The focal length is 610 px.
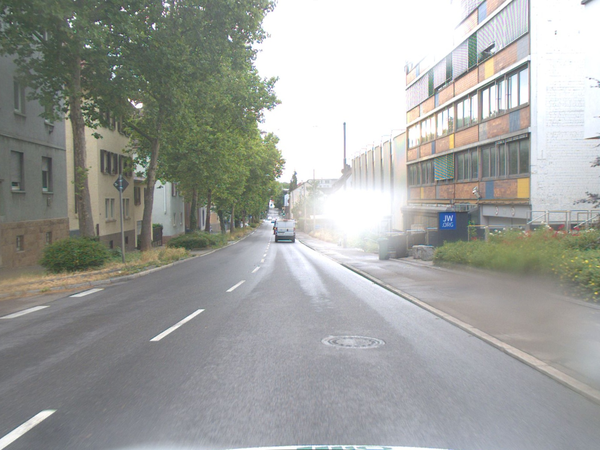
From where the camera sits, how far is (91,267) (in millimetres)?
17656

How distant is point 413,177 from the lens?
54.5 metres

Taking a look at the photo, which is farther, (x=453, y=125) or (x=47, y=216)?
(x=453, y=125)

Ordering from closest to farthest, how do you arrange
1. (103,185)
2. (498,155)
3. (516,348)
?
(516,348) < (498,155) < (103,185)

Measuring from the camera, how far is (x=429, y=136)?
4787 cm

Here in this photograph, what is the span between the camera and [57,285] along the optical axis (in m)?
14.5

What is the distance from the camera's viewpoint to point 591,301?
10.4 metres

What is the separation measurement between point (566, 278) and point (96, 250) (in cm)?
1284

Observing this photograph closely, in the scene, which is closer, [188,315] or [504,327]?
[504,327]

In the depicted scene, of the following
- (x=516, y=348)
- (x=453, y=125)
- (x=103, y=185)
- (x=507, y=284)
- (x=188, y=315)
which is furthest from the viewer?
(x=453, y=125)

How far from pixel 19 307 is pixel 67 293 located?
7.04ft

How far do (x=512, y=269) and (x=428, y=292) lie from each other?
9.69 ft

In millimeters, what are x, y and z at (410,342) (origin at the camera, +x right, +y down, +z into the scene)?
(1419, 1441, 7764)

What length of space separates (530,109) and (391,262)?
11.3 m

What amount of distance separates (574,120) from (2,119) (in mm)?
25592

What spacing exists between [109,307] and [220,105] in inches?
1080

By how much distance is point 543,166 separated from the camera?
29.0 m

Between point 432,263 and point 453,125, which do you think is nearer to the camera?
point 432,263

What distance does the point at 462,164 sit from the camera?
1625 inches

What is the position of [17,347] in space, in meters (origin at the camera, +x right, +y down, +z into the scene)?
(-3.63, 1.50, 7.86)

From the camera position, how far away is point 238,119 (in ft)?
152

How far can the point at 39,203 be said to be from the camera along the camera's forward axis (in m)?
27.9

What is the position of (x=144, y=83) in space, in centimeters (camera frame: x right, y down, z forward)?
(-591, -511, 2308)
